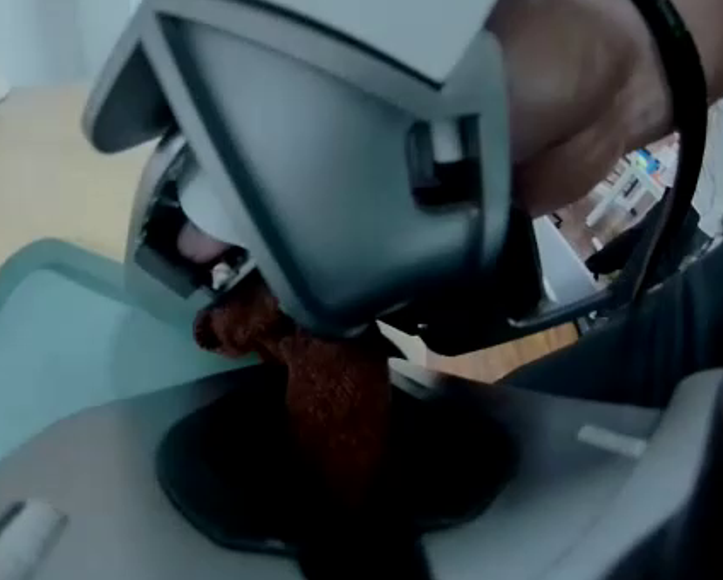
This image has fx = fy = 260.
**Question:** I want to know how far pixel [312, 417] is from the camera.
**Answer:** Pixel [312, 417] sits about 6.5 cm away.

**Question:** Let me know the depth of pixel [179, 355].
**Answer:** The camera is 10.3 cm from pixel [179, 355].

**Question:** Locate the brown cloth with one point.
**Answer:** [328, 386]

